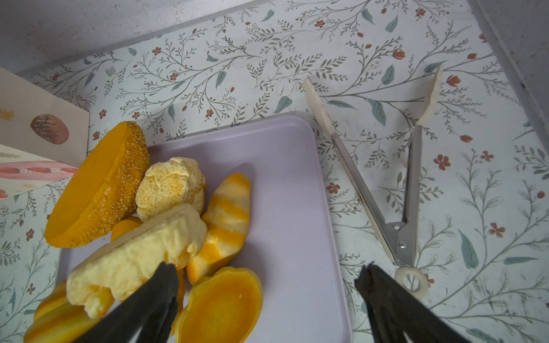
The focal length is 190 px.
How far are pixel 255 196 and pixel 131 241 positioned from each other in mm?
135

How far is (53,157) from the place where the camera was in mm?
277

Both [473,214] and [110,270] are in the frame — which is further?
[473,214]

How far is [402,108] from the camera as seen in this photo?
250mm

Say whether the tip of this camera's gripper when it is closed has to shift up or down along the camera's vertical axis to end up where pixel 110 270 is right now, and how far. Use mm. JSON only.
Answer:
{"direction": "down", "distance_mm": 26}

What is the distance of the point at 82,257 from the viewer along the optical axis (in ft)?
0.911

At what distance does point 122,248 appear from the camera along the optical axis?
0.510 ft

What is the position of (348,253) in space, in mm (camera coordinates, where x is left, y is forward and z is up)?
(-87, 220, -93)

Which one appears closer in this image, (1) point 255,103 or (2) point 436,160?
(2) point 436,160

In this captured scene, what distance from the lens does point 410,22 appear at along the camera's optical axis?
0.280 metres

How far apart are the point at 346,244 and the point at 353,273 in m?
0.029

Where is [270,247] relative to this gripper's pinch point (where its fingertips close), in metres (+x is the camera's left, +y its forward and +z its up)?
(0.002, 0.140, -0.041)

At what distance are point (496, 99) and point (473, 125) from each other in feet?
0.139

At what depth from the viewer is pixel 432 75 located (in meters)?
0.253

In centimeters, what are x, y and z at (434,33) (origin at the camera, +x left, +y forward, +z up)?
(-22.6, 26.8, 17.5)

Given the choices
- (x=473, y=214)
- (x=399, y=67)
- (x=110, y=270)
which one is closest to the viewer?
(x=110, y=270)

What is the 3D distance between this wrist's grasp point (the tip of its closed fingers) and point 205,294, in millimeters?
130

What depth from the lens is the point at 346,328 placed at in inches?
7.78

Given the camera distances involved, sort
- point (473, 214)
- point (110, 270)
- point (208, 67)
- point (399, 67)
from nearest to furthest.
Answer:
point (110, 270) < point (473, 214) < point (399, 67) < point (208, 67)

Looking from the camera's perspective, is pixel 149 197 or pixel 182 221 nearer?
pixel 182 221

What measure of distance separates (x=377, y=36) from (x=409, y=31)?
1.71 inches

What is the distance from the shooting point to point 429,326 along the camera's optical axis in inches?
2.39

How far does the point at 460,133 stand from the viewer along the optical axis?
0.752 ft

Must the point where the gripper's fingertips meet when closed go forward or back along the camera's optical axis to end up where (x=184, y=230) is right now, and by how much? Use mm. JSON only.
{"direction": "forward", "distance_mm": 72}

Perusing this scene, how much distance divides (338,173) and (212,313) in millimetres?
198

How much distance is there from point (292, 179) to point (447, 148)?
0.613 ft

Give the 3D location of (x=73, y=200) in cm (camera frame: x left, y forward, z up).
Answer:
(24.6, 23.7, -3.9)
